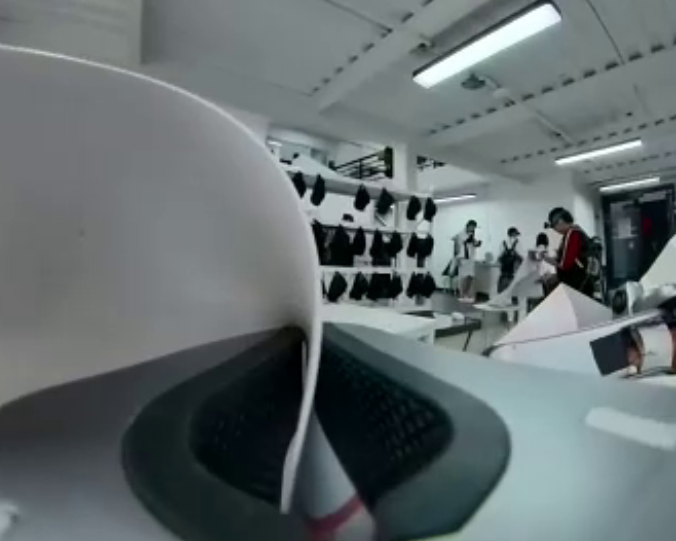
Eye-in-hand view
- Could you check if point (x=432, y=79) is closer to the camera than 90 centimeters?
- nope
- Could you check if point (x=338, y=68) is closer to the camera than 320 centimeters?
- yep
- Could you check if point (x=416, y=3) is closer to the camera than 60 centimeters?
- nope
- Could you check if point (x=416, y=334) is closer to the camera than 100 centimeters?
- nope
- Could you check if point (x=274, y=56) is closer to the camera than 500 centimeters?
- yep
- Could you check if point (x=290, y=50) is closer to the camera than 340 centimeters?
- yep
